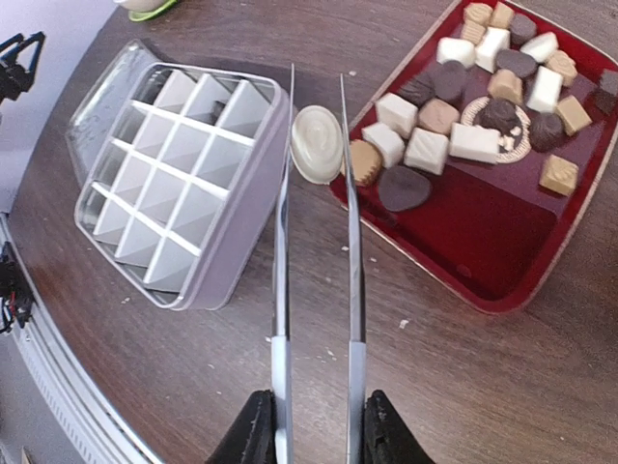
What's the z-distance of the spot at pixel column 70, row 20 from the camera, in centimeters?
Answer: ~45.4cm
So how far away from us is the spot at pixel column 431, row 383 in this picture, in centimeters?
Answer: ~19.4cm
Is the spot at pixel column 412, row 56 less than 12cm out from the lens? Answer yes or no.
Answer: No
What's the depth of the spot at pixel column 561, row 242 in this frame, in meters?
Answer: ~0.168m
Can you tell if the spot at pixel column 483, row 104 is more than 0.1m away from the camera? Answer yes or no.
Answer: Yes
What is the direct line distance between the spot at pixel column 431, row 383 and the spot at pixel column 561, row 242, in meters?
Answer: ~0.127m
